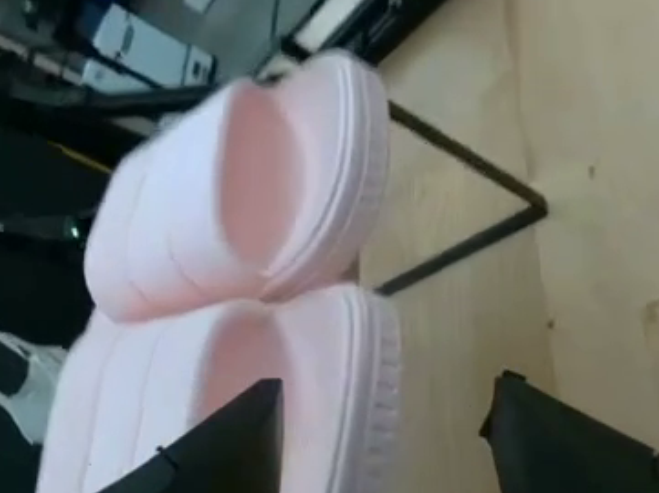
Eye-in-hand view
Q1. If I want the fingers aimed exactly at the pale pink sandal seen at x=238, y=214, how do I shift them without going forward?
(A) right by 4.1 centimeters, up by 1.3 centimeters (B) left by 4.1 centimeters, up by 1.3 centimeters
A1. (B) left by 4.1 centimeters, up by 1.3 centimeters

